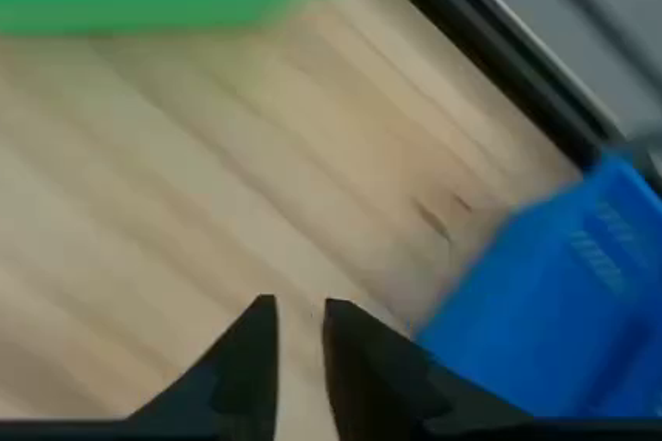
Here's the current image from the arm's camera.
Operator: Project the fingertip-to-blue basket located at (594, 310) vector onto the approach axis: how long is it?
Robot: 15.1 centimetres
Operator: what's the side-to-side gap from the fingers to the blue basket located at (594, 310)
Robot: 17.9 centimetres to the right
